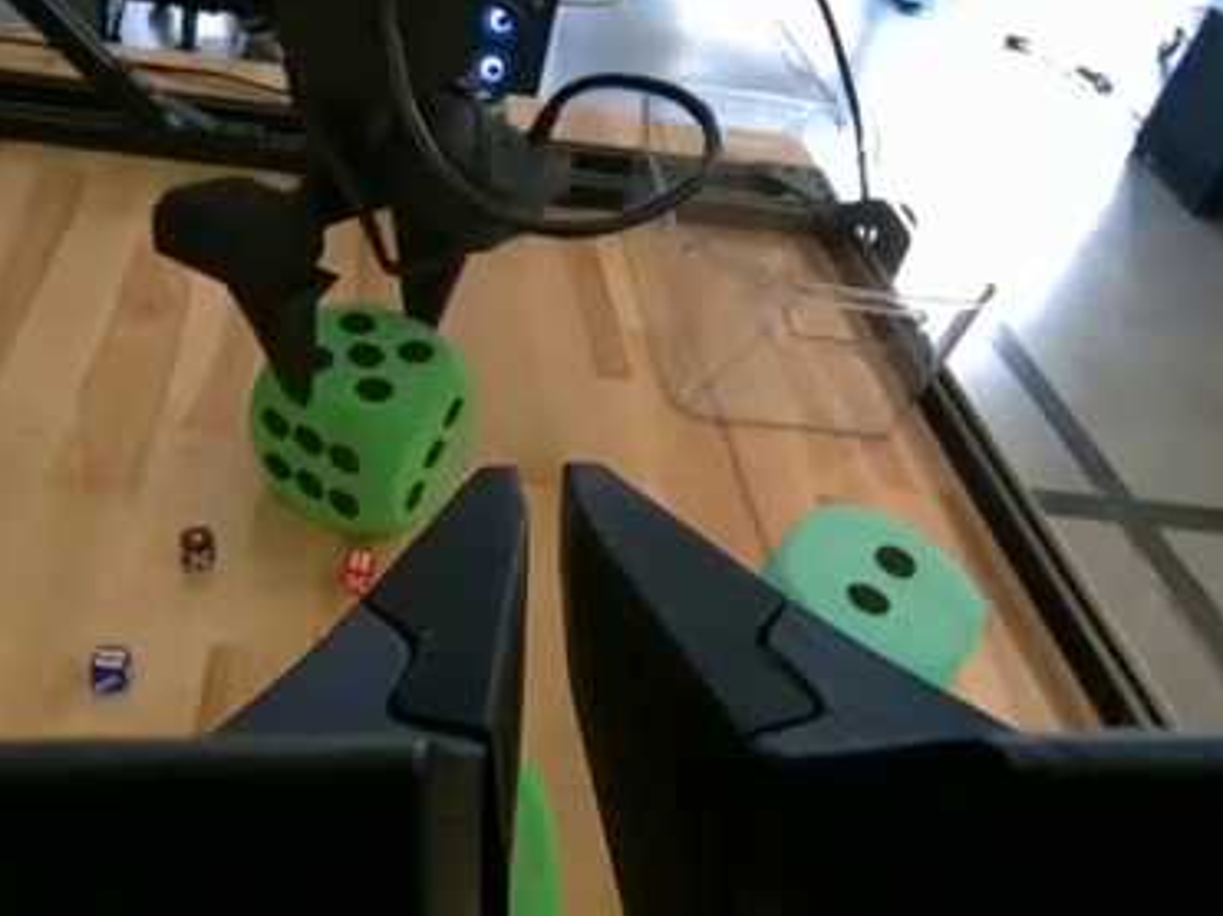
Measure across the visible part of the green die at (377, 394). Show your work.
Real size ~ 10.5 cm
Endpoints: (305, 516), (420, 323)
Size in the image = sqrt((420 - 305)**2 + (516 - 323)**2) = 225 px
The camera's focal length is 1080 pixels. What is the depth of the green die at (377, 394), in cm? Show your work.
Depth = focal length * real size / size in the image = 1080 * 10.5 / 225 = 50.4 cm
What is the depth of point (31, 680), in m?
0.420
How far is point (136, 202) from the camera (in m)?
0.713
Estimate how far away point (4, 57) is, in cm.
80.7
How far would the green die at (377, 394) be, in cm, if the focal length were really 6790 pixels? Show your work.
Depth = focal length * real size / size in the image = 6790 * 10.5 / 225 = 316.9 cm
